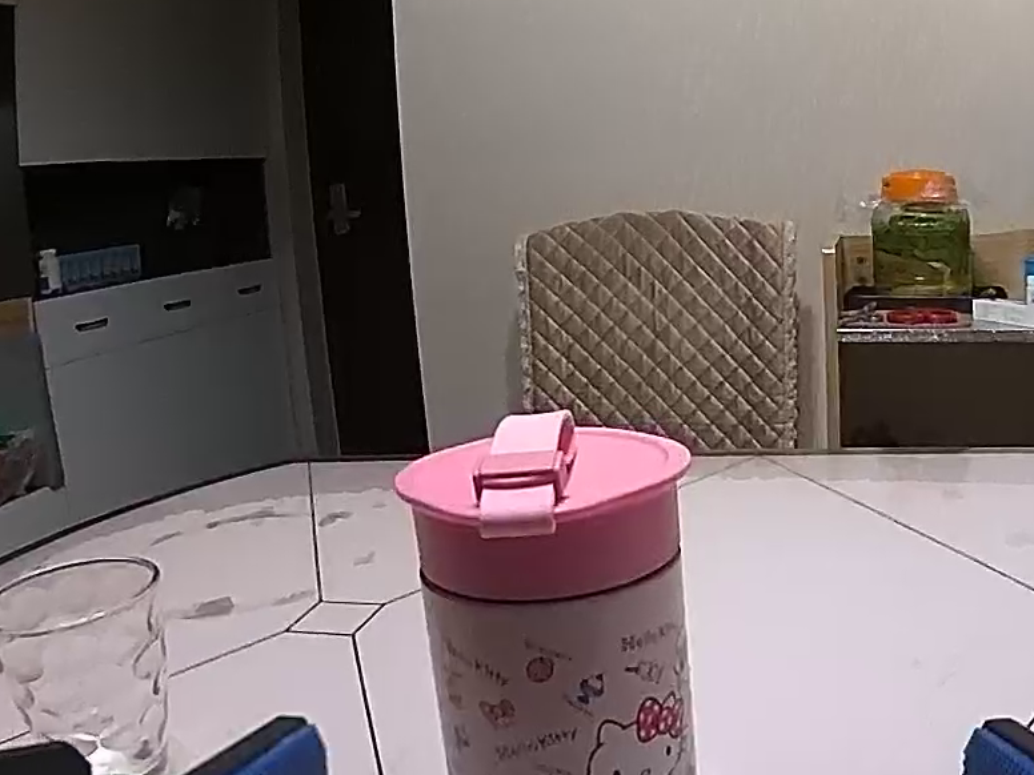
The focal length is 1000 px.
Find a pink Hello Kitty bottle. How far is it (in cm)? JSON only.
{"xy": [545, 525], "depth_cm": 25.3}
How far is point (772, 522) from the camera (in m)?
0.65
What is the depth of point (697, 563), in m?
0.59
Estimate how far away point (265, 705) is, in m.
0.44
